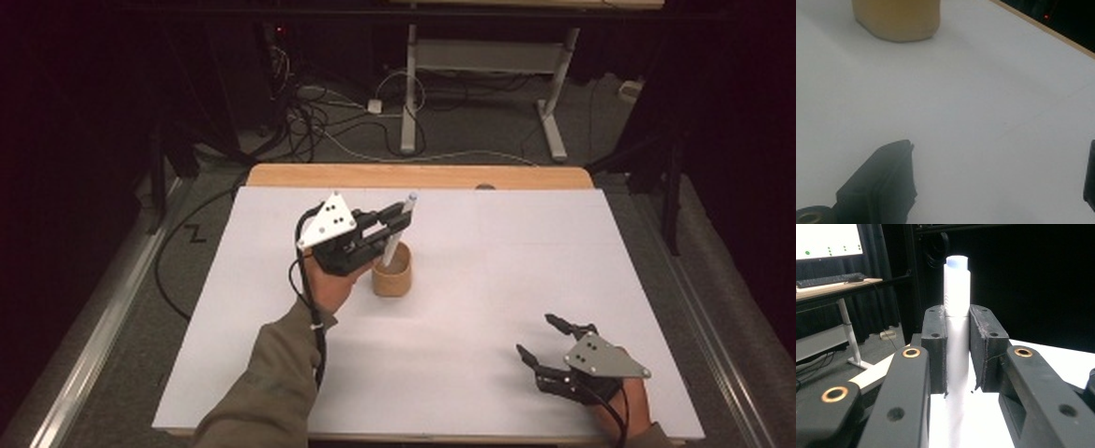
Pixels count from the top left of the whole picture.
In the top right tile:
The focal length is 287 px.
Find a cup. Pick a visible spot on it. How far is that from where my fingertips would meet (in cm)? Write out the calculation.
Where the fingertips would meet: at (999, 168), depth ≈ 11.2 cm
Cup: at (896, 16), depth ≈ 25.7 cm
Forward = object depth - fingertip depth = 25.7 - 11.2 = 14.5 cm
Right of the fingertips ≈ -8.1 cm
Down from the fingertips ≈ -12.8 cm
Straight-line distance = √(forward² + right² + down²) = √(14.5² + (-8.1)² + (-12.8)²) = 21.0 cm
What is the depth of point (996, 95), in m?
0.255
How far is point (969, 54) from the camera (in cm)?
30.1
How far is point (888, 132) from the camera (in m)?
0.183
